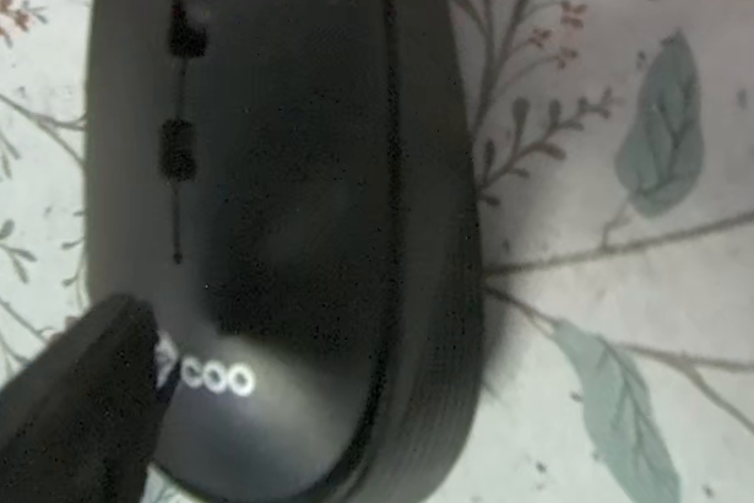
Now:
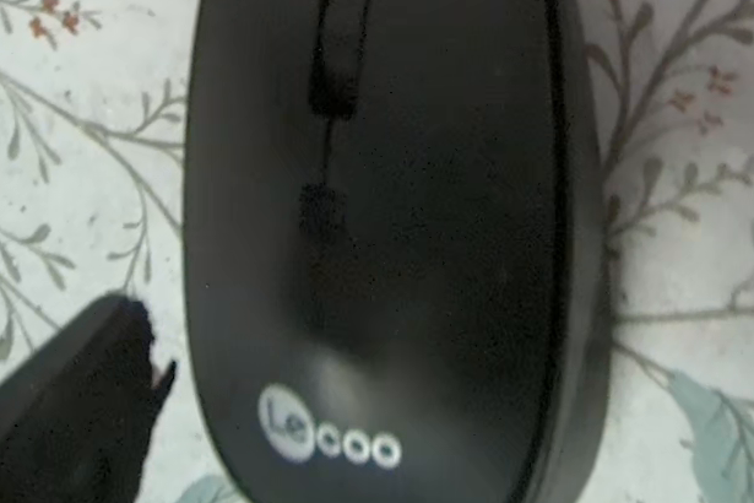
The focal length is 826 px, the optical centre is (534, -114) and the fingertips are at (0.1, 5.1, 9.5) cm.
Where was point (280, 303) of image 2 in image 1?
[150, 244]
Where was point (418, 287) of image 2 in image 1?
[265, 215]
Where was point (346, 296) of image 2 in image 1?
[199, 228]
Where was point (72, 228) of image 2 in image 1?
[32, 221]
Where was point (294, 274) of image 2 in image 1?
[160, 214]
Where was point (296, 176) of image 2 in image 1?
[158, 118]
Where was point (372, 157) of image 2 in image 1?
[219, 91]
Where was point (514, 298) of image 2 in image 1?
[355, 221]
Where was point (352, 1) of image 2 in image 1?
out of view
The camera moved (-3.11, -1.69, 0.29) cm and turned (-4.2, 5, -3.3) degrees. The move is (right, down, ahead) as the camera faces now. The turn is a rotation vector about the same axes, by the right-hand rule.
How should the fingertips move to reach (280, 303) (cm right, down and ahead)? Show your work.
In image 1: (150, 244)
Lens distortion: small
Without the rotation = (150, 244) rotated by (4.2, -5, 3.3) degrees = (52, 164)
Disparity in x = 52 − 280 = -228 px
Pixels from centre = 52 − 534 = -482 px
Depth = (focal length × move right − pixels from centre × move ahead) ÷ disparity = (826 × (-3.11) − (-482) × 0.29) ÷ (-228) = (-2568.86 − (-139.78)) ÷ (-228) = -2429.08 ÷ (-228) = 10.7 cm
Right of the camera ≈ -3.3 cm
Down from the camera ≈ 5.1 cm
From the fingertips = (right, down, depth) − fingertips = (-3.3, 5.1, 10.7) − (0.1, 5.1, 9.5) = (-3.4, 0.0, 1.2) cm
Between the fingers? maybe
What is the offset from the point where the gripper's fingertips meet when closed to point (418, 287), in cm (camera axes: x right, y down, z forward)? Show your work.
In image 1: (265, 215)
Lens distortion: small
Without the rotation = (265, 215) rotated by (4.2, -5, 3.3) degrees = (174, 138)
Disparity in x = 174 − 418 = -244 px
Pixels from centre = 174 − 534 = -360 px
Depth = (focal length × move right − pixels from centre × move ahead) ÷ disparity = (826 × (-3.11) − (-360) × 0.29) ÷ (-244) = (-2568.86 − (-104.4)) ÷ (-244) = -2464.46 ÷ (-244) = 10.1 cm
Right of the camera ≈ -1.4 cm
Down from the camera ≈ 4.6 cm
From the fingertips = (right, down, depth) − fingertips = (-1.4, 4.6, 10.1) − (0.1, 5.1, 9.5) = (-1.5, -0.5, 0.6) cm
Between the fingers? maybe
